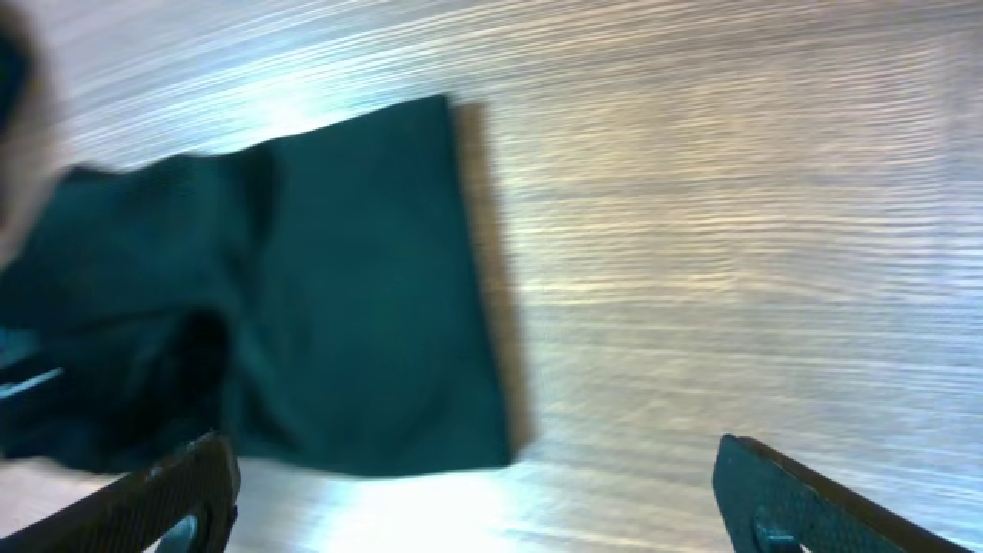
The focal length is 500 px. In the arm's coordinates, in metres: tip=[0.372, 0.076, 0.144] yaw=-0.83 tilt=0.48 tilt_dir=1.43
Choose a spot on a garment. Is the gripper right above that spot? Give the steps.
Garment: at (240, 286)
Spot straight below the gripper: (589, 328)
Offset right in the picture ≈ -0.212 m
Offset up in the picture ≈ 0.013 m
Picture right, in the arm's axes = (cos(yaw), sin(yaw)) = (cos(-0.83), sin(-0.83)) = (0.675, -0.738)
Picture up, in the arm's axes = (-sin(yaw), cos(yaw)) = (0.738, 0.675)
Move = offset right · picture right + offset up · picture up = -0.212 · (0.675, -0.738) + 0.013 · (0.738, 0.675) = (-0.134, 0.165) m
New position = tip + move = (0.372, 0.076) + (-0.134, 0.165) = (0.238, 0.241) m
Length of the move = √((-0.134)² + 0.165²) = 0.213 m
Lined up (within 0.02 m)? 0.213 ≥ 0.02, so no
